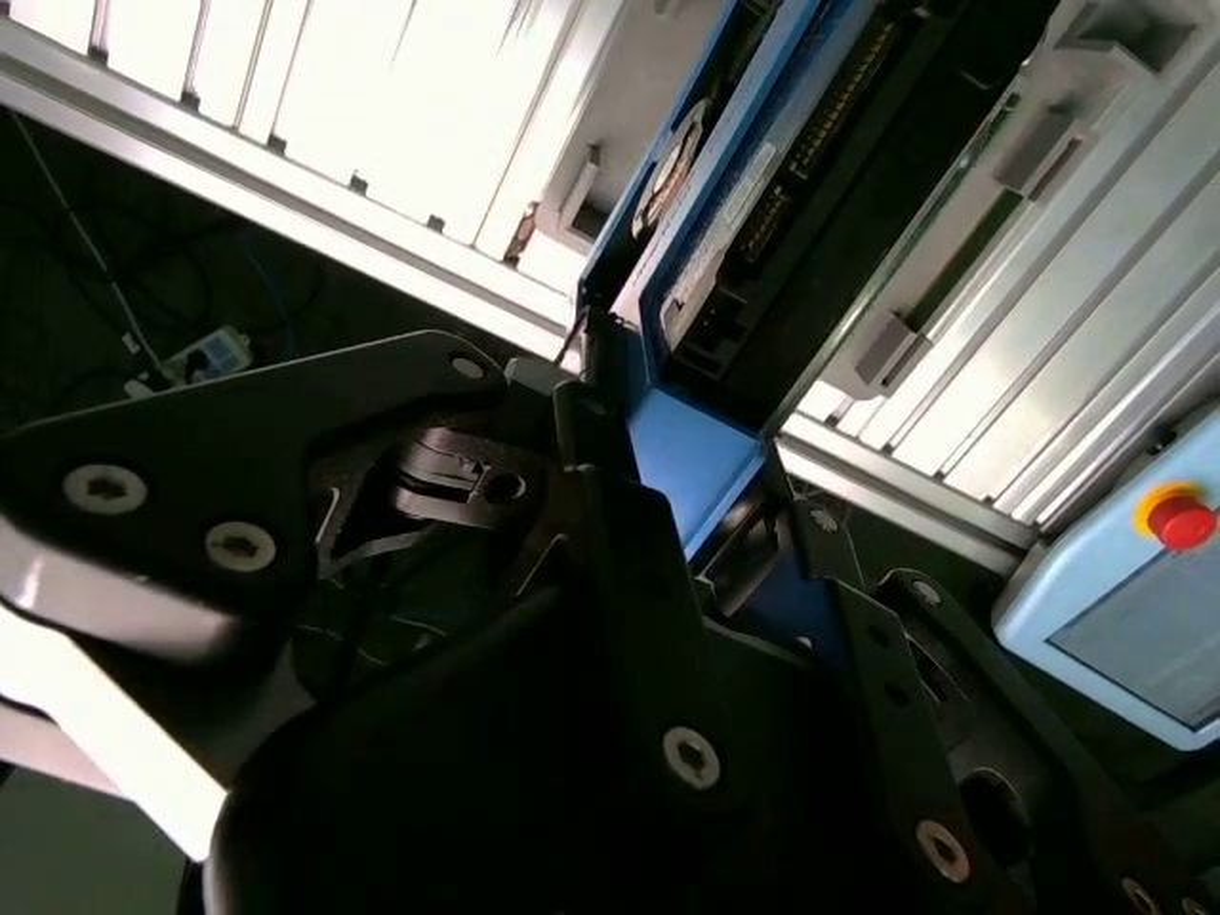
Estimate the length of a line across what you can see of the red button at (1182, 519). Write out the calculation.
True span: about 2.9 cm
Edge pixels: (1167, 548), (1194, 499)
Span in the image = sqrt((1194 - 1167)^2 + (548 - 499)^2) = 56 px
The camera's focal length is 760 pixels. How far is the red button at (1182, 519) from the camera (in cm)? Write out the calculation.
Distance from the camera = focal length * true span / span in the image = 760 * 2.9 / 56 = 39.4 cm
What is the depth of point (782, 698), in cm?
8.6
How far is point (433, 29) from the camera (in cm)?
32.4
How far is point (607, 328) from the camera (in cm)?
15.9
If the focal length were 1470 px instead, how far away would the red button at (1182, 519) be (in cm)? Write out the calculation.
Distance from the camera = focal length * true span / span in the image = 1470 * 2.9 / 56 = 76.1 cm
